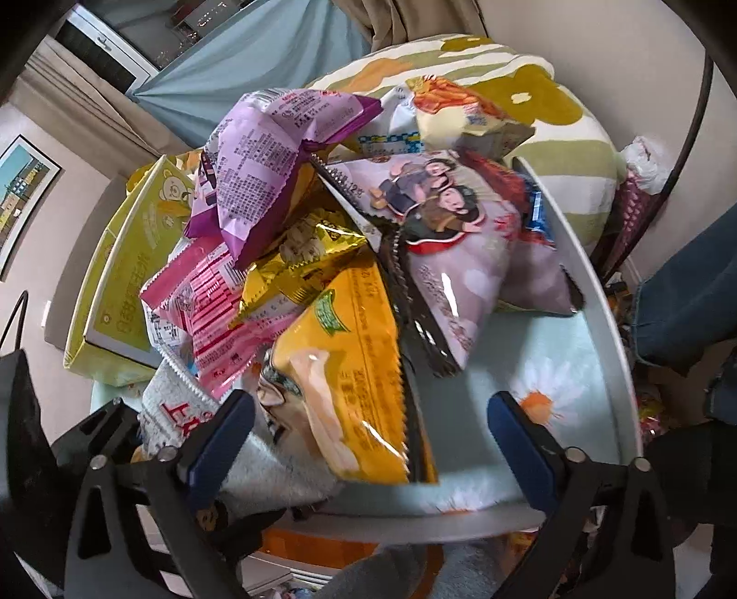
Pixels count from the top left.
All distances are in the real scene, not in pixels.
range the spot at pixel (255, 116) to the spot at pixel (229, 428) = 5.9 inches
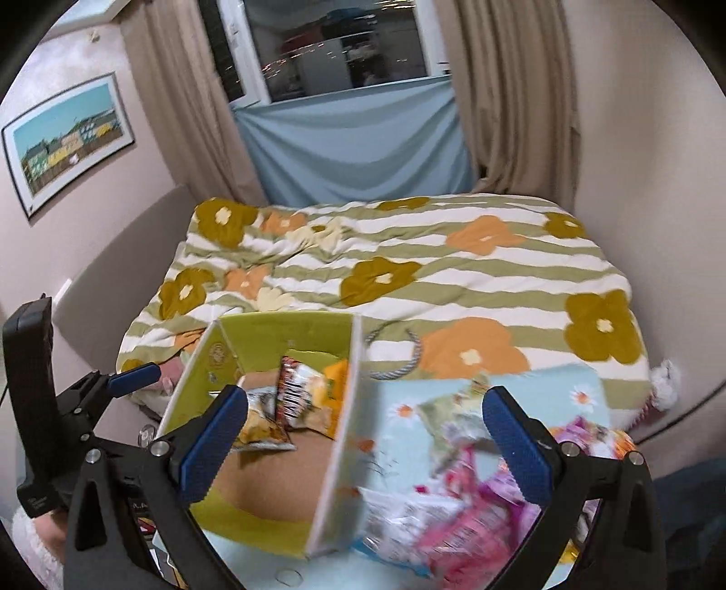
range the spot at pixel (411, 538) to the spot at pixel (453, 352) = 19.0 inches
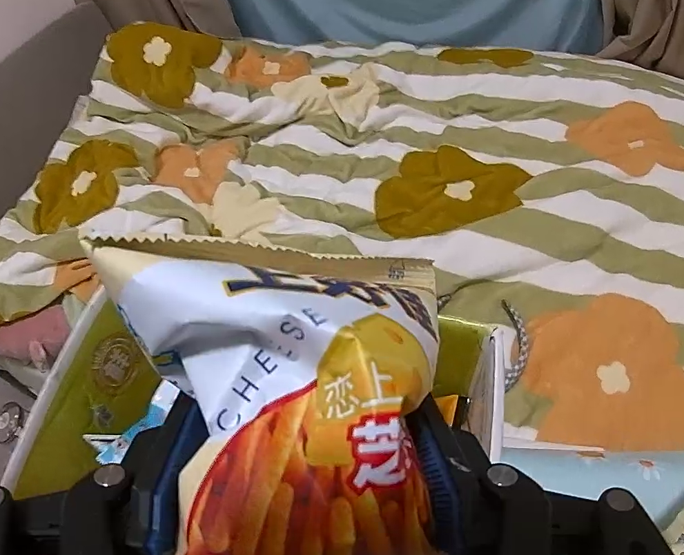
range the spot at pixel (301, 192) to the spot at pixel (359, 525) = 27.6 inches
